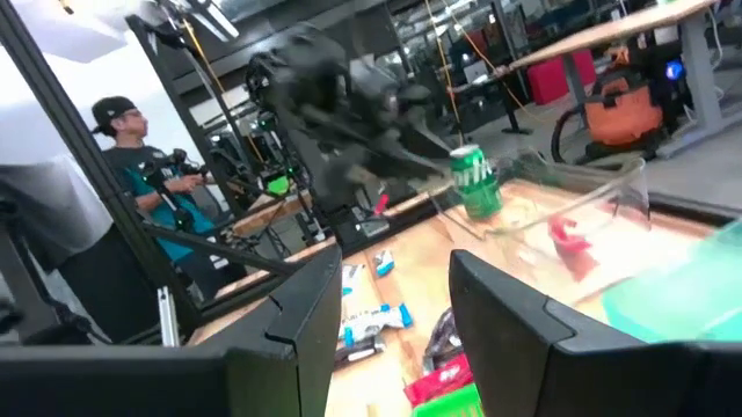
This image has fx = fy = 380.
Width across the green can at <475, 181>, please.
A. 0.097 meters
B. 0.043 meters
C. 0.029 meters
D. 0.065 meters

D. 0.065 meters

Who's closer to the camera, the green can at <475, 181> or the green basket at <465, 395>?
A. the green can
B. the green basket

B. the green basket

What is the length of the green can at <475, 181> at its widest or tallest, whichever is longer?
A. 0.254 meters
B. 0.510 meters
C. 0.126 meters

C. 0.126 meters

